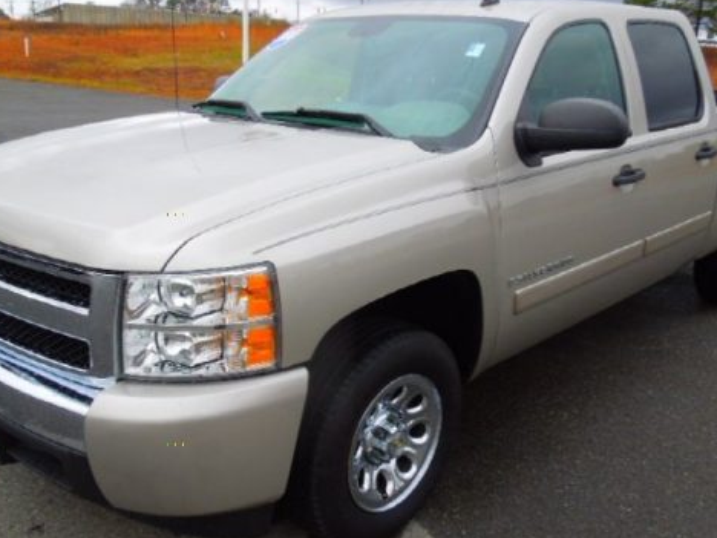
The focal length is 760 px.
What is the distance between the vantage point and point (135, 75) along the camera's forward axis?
1073 inches

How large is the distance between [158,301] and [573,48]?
90.6 inches

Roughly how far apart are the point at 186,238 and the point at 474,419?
2011 mm

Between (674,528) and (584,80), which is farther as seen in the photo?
(584,80)

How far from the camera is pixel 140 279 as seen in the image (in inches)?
78.0

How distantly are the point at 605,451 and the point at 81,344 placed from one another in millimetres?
2261

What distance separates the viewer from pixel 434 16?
11.3ft

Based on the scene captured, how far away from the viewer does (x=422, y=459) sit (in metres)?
2.76

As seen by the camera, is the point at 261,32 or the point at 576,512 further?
the point at 261,32

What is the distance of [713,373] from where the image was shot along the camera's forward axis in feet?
13.5

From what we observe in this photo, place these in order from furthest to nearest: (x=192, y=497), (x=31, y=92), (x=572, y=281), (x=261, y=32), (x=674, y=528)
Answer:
(x=261, y=32) → (x=31, y=92) → (x=572, y=281) → (x=674, y=528) → (x=192, y=497)

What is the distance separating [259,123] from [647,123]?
1894mm

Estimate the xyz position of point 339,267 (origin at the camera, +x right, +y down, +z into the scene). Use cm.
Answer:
(-6, 0, 220)

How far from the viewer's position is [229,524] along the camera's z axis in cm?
217

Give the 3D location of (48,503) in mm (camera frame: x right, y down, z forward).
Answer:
(-1147, 867, 2799)

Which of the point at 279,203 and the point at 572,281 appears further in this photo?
the point at 572,281

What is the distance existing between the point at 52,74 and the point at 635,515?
96.3 feet

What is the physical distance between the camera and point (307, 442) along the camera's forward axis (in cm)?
227

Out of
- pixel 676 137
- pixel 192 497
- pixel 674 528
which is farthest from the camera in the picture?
pixel 676 137

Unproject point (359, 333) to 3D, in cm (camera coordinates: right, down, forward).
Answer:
(0, 21, 245)

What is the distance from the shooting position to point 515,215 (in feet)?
9.36

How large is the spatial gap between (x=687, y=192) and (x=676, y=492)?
172 centimetres

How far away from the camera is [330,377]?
2.33 metres
